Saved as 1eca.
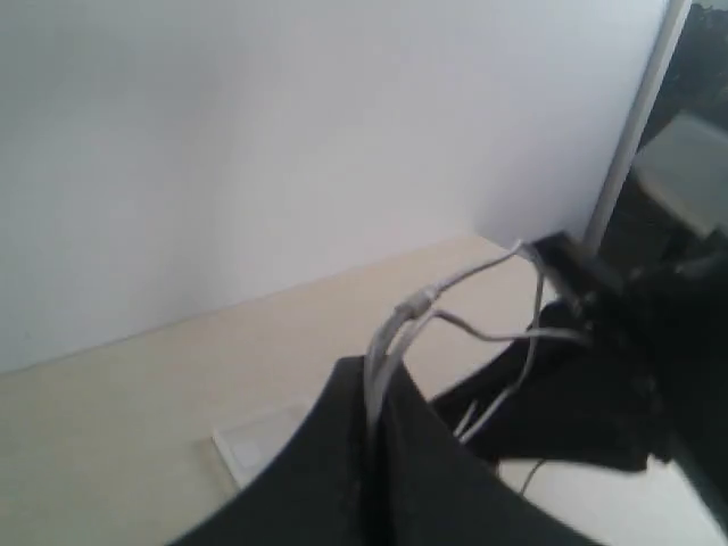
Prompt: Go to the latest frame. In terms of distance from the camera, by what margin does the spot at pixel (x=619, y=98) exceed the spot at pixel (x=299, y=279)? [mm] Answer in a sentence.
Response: That's about 407 mm.

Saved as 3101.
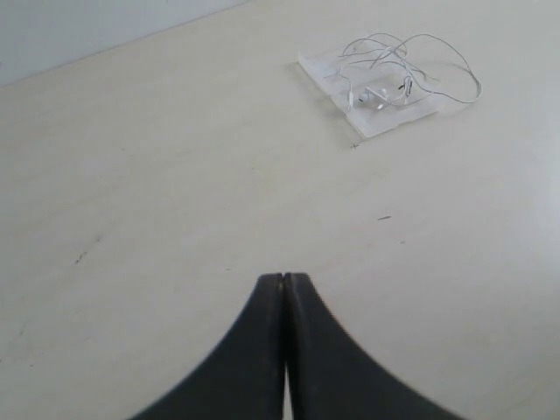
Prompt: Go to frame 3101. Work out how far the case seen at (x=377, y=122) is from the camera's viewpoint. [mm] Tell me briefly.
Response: Maybe 527 mm.

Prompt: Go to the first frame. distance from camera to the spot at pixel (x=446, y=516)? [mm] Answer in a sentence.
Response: The camera is 63 mm from the spot at pixel (x=446, y=516).

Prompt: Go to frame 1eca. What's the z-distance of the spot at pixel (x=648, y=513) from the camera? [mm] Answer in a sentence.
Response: It's about 572 mm away.

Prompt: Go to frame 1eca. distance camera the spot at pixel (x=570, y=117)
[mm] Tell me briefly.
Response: 1161 mm.

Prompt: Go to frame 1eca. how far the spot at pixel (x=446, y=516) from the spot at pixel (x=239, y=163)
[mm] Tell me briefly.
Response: Estimated: 658 mm.

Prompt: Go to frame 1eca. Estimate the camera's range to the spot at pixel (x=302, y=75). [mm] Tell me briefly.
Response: Around 689 mm.

